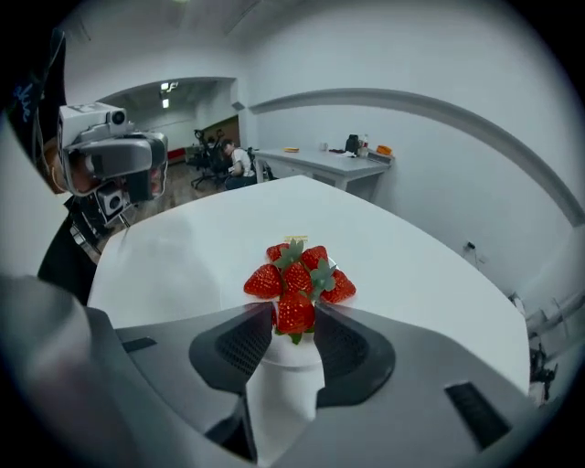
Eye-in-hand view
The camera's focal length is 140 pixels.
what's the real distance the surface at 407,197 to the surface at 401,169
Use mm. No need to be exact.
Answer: It comes to 309 millimeters.
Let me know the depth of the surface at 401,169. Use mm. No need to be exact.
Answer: Somewhere near 1145 millimeters.
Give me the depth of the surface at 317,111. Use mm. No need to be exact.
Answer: The camera is 1443 millimeters from the surface at 317,111.
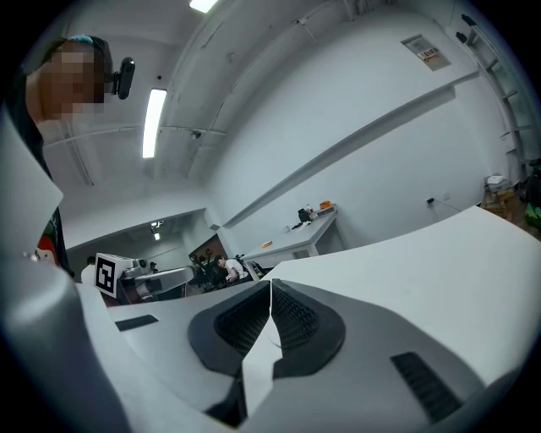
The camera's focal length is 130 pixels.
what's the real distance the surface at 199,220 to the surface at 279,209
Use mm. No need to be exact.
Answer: It comes to 3000 millimeters.
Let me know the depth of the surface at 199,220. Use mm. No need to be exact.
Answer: Somewhere near 3877 millimeters.
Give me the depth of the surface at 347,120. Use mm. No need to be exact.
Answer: The camera is 1161 millimeters from the surface at 347,120.
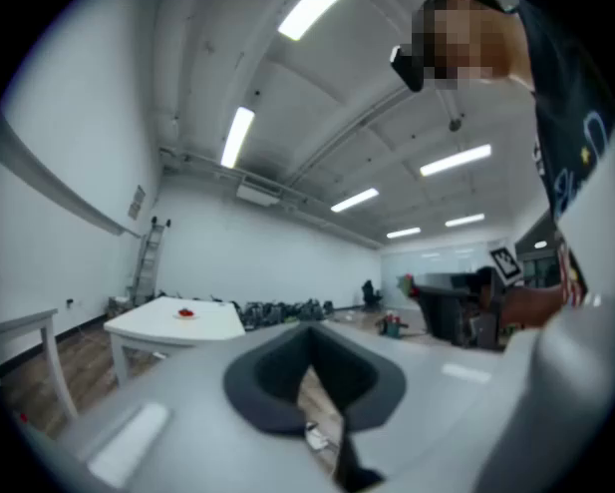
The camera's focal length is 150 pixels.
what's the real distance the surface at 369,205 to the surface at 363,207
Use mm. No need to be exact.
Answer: It comes to 243 millimeters.
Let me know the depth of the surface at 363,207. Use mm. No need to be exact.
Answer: Somewhere near 5291 millimeters.
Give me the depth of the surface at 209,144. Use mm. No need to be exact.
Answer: The camera is 2349 millimeters from the surface at 209,144.
